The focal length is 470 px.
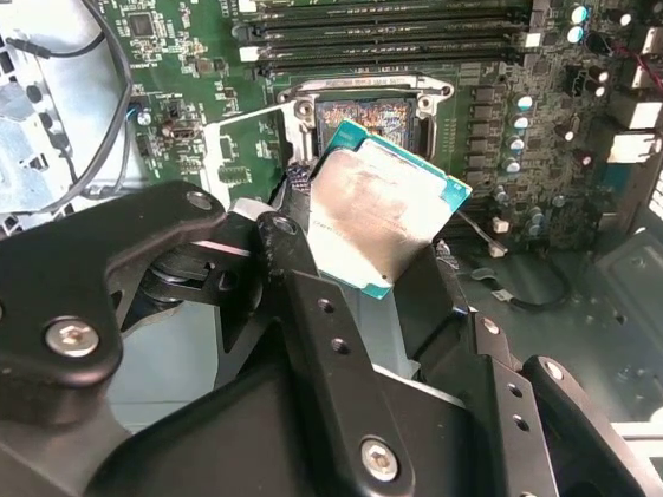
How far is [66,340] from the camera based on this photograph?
60 millimetres

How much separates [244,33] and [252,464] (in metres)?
0.233

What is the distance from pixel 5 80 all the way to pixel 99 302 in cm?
27.4

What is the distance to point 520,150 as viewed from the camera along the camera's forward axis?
0.960 feet

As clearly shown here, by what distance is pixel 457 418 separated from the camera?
85mm

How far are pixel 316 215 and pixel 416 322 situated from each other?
0.143 ft

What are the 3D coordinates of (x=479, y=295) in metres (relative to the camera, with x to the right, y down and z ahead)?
(0.098, 0.032, 0.312)

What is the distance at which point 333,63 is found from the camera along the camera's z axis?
26.5 centimetres

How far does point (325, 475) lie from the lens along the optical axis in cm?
6.0

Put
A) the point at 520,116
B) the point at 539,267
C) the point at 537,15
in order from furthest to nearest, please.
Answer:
the point at 539,267, the point at 520,116, the point at 537,15

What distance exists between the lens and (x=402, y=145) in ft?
0.949

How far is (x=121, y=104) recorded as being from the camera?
0.257 meters

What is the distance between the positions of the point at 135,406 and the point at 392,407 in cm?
20.9

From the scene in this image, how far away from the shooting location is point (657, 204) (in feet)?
0.872

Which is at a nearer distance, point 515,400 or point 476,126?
point 515,400

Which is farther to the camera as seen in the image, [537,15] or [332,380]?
[537,15]

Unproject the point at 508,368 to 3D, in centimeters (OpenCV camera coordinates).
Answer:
(3.8, 2.6, 9.9)

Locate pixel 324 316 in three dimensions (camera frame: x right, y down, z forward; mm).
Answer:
(-1, 12, 83)

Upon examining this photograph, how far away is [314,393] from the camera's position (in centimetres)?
6.8

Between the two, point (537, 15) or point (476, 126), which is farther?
point (476, 126)

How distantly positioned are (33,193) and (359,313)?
7.48 inches

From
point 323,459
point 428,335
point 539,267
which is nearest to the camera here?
point 323,459

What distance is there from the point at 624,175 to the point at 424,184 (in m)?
0.216
